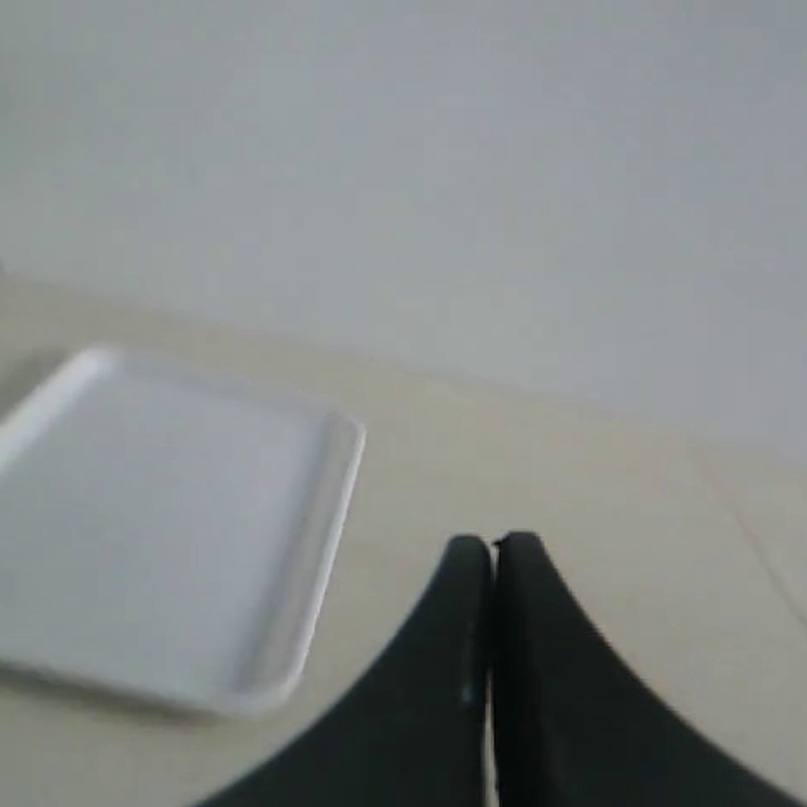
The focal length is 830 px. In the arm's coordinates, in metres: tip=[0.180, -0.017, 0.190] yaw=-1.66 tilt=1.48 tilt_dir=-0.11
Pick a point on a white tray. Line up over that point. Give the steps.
White tray: at (156, 503)
Spot straight below the gripper: below the image
Gap right in the image: about -0.128 m
Gap up in the image: about 0.290 m
Image right, in the arm's axes = (cos(yaw), sin(yaw)) = (cos(-1.66), sin(-1.66)) = (-0.089, -0.996)
Image up, in the arm's axes = (-sin(yaw), cos(yaw)) = (0.996, -0.089)
Move = gap right * image right + gap up * image up = -0.128 * (-0.089, -0.996) + 0.290 * (0.996, -0.089) = (0.300, 0.102) m
New position = tip + move = (0.180, -0.017) + (0.300, 0.102) = (0.480, 0.085) m
Length of the move = sqrt(0.300^2 + 0.102^2) = 0.317 m
Lined up before the move (within 0.02 m)? 0.317 >= 0.02, so no
